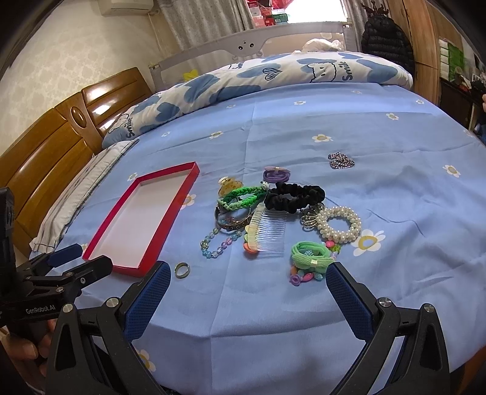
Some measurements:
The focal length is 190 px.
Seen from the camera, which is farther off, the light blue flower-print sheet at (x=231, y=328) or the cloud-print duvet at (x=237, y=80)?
Looks like the cloud-print duvet.
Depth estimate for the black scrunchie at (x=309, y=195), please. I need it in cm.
Maybe 25.3 centimeters.
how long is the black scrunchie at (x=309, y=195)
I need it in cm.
It's about 8.1 centimeters long.
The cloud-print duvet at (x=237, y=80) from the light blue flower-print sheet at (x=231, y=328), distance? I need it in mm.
I get 994 millimeters.
